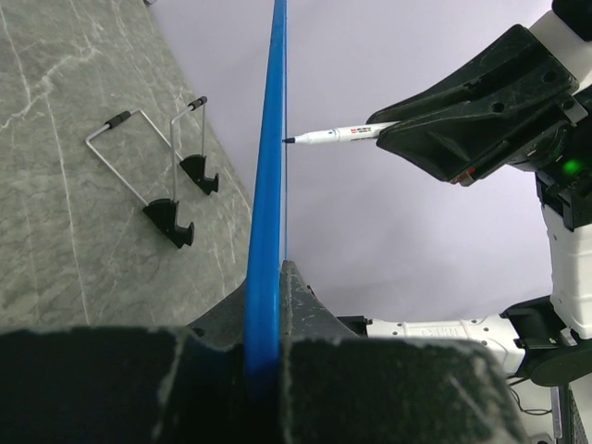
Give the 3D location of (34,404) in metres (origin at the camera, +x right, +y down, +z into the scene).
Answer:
(-0.022, 0.015, 0.031)

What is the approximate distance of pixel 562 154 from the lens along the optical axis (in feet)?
1.059

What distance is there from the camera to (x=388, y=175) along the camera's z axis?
2.396 feet

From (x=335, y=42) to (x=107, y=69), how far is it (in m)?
0.420

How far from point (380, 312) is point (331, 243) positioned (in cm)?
18.4

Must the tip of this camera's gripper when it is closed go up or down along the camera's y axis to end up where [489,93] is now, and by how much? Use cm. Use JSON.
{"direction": "up", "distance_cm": 11.0}

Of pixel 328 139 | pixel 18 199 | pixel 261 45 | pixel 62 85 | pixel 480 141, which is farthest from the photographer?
pixel 261 45

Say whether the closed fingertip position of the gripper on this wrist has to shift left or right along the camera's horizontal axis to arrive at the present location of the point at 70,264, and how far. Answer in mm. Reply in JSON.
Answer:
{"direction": "left", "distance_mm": 201}

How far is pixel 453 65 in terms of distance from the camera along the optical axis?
670mm

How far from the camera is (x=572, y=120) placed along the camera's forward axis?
0.234 metres

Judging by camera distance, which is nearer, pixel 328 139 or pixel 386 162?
pixel 328 139

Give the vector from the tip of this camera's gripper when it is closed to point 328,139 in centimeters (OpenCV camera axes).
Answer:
(2.7, -7.1, 7.8)

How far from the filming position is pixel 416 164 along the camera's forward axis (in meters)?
0.263

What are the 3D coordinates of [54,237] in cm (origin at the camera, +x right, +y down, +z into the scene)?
(-22.1, 1.2, 32.9)

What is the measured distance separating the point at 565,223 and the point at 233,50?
672mm

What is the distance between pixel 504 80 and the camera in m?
0.248

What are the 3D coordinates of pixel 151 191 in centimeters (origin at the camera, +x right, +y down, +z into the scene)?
(-19.2, -4.3, 48.3)

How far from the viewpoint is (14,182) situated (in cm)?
31.9

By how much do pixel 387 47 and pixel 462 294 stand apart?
0.514m

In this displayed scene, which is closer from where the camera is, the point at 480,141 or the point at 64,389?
the point at 64,389

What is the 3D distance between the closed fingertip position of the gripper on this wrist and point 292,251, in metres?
0.656

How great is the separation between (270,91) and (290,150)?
0.664 metres

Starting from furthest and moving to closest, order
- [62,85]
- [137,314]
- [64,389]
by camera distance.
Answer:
1. [62,85]
2. [137,314]
3. [64,389]

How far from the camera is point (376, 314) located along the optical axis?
789 mm

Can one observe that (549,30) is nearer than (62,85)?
Yes

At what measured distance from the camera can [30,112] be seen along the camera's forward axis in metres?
0.369

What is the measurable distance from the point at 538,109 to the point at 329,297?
2.054 ft
